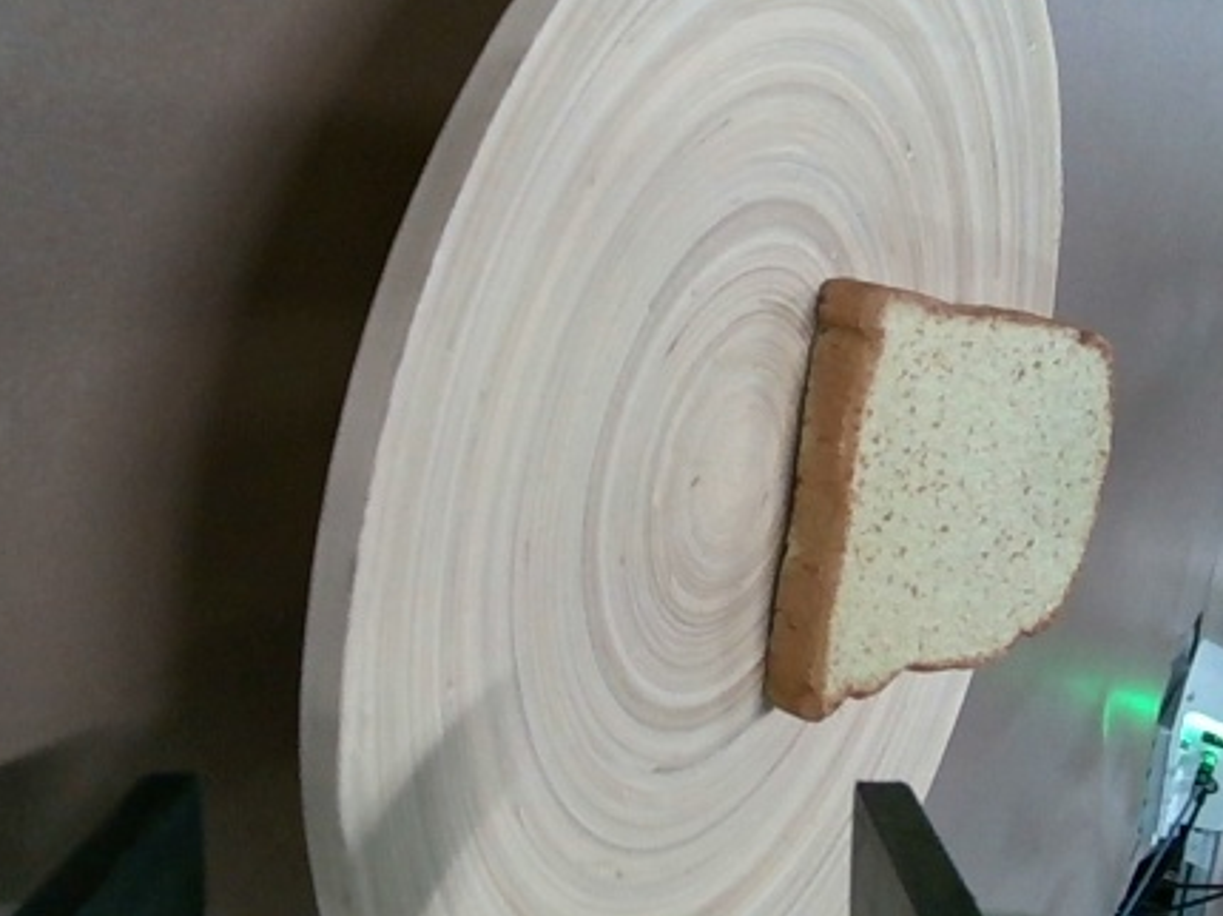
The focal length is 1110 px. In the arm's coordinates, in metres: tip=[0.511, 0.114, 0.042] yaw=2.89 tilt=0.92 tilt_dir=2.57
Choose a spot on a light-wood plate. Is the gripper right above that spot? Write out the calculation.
Light-wood plate: pixel (766, 81)
Spot straight below the gripper: (447, 755)
Gap right in the image: about 0.112 m
Gap up in the image: about 0.096 m
Image right, in the arm's axes = (cos(yaw), sin(yaw)) = (cos(2.89), sin(2.89)) = (-0.969, 0.249)
Image up, in the arm's axes = (-sin(yaw), cos(yaw)) = (-0.249, -0.969)
Move = gap right * image right + gap up * image up = 0.112 * (-0.969, 0.249) + 0.096 * (-0.249, -0.969) = (-0.132, -0.065) m
New position = tip + move = (0.511, 0.114) + (-0.132, -0.065) = (0.379, 0.049) m
Length of the move = sqrt((-0.132)^2 + (-0.065)^2) = 0.147 m
Lined up (within 0.02 m)? 0.147 >= 0.02, so no
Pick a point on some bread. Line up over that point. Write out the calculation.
Bread: pixel (954, 422)
Spot straight below the gripper: (447, 755)
Gap right in the image: about 0.186 m
Gap up in the image: about -0.001 m
Image right, in the arm's axes = (cos(yaw), sin(yaw)) = (cos(2.89), sin(2.89)) = (-0.969, 0.249)
Image up, in the arm's axes = (-sin(yaw), cos(yaw)) = (-0.249, -0.969)
Move = gap right * image right + gap up * image up = 0.186 * (-0.969, 0.249) + (-0.001) * (-0.249, -0.969) = (-0.180, 0.047) m
New position = tip + move = (0.511, 0.114) + (-0.180, 0.047) = (0.331, 0.161) m
Length of the move = sqrt((-0.180)^2 + 0.047^2) = 0.186 m
Lined up before moving (within 0.02 m)? 0.186 >= 0.02, so no
